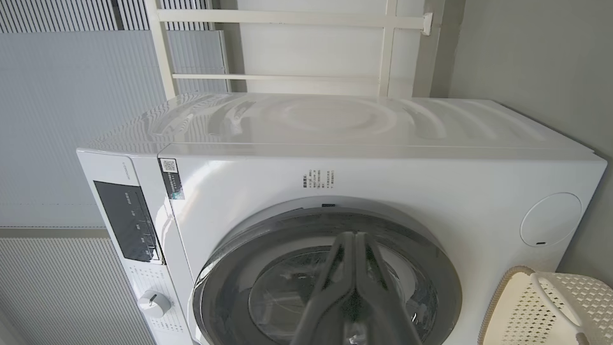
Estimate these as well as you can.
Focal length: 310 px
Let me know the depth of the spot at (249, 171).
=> 452 mm
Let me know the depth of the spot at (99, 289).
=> 1691 mm
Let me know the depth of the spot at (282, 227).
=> 437 mm
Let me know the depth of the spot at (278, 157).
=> 445 mm
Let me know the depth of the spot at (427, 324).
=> 517 mm
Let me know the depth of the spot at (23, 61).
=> 1248 mm
